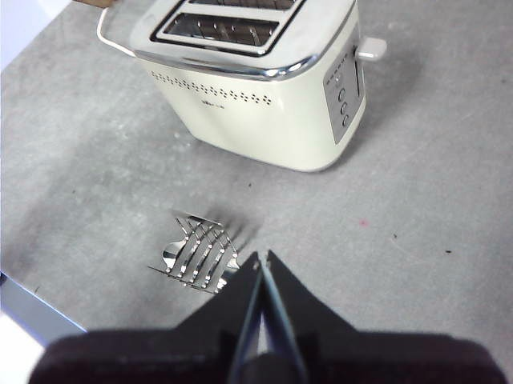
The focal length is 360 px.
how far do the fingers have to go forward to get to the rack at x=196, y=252 around 292 mm
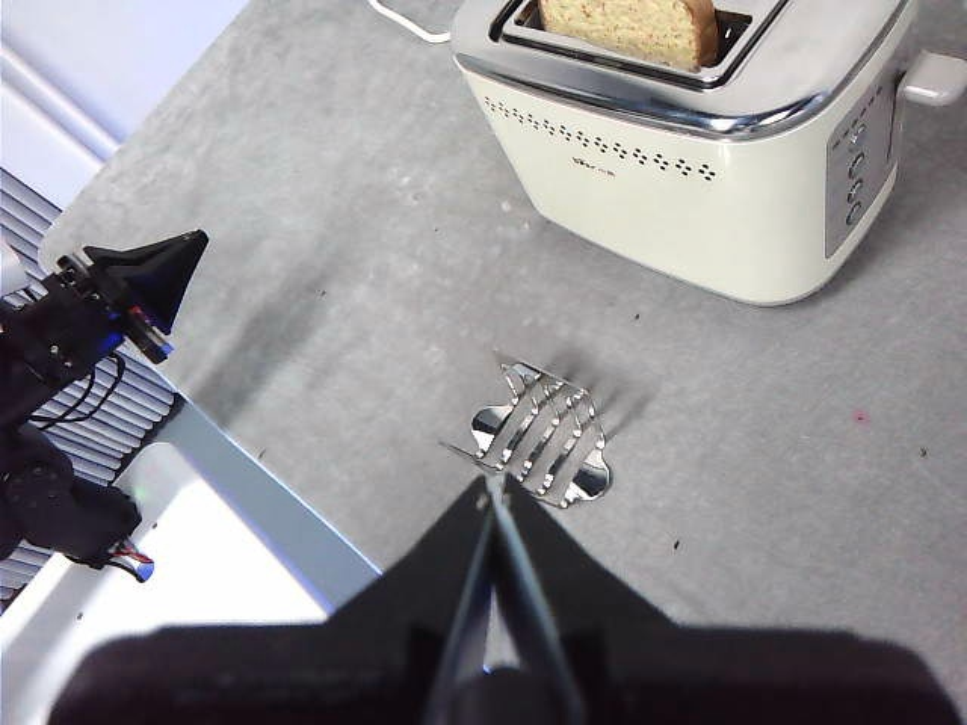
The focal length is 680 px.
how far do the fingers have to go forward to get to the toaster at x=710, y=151 around 238 mm
